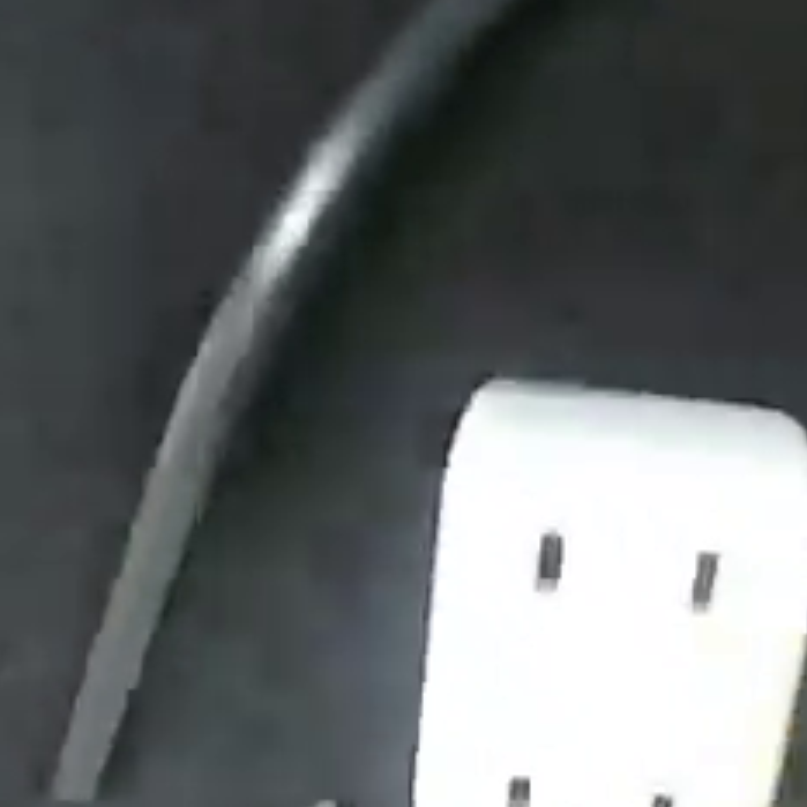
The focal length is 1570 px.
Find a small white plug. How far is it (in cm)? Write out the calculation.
Pixel: (632, 545)
Endpoints: (424, 681), (786, 721)
Span in the image = sqrt((786 - 424)^2 + (721 - 681)^2) = 364 px
Physical span: about 2.8 cm
Depth = focal length * physical span / span in the image = 1570 * 2.8 / 364 = 12.1 cm
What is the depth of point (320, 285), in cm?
14.5
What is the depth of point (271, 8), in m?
0.136
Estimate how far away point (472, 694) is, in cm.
12.2
